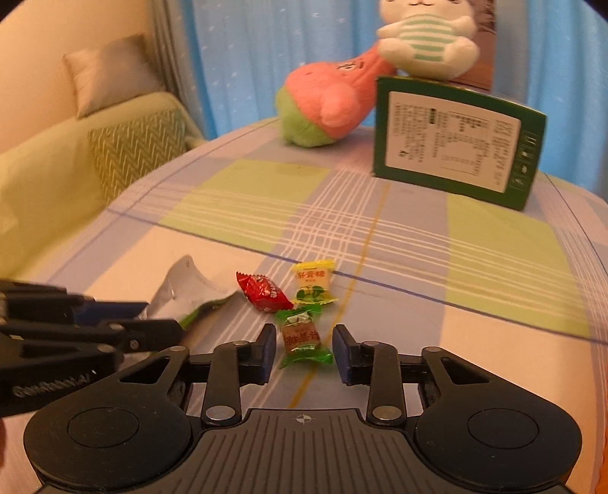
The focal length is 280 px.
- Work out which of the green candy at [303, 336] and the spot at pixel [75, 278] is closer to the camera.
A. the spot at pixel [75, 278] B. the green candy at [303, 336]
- B.
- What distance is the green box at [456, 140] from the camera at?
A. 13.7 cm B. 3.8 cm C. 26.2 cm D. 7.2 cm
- C.
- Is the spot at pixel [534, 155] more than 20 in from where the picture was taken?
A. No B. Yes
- A.
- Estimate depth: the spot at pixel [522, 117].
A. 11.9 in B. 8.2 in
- B.
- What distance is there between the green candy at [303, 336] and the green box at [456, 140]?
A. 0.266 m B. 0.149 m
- A.
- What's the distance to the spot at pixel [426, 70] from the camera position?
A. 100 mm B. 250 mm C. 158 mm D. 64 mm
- B.
